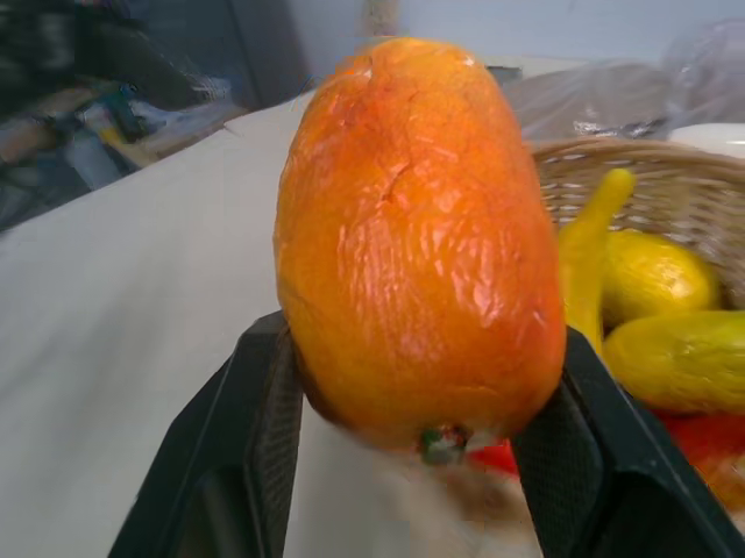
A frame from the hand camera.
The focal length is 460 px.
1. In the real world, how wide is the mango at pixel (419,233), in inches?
About 1.8 in
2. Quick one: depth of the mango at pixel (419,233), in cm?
About 6.3 cm
